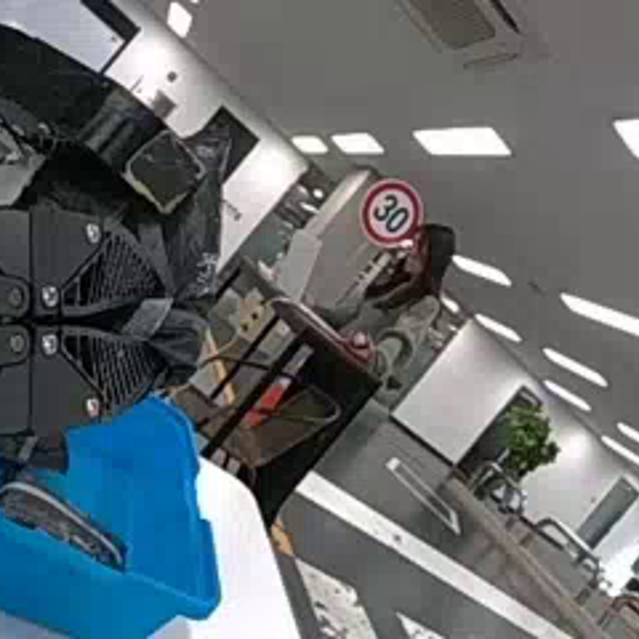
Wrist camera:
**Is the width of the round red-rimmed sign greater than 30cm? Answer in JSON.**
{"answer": true}

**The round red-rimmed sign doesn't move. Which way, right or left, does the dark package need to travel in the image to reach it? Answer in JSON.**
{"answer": "right"}

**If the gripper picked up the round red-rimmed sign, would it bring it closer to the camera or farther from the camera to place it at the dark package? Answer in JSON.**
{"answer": "closer"}

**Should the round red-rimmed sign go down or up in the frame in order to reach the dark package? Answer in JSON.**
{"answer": "down"}

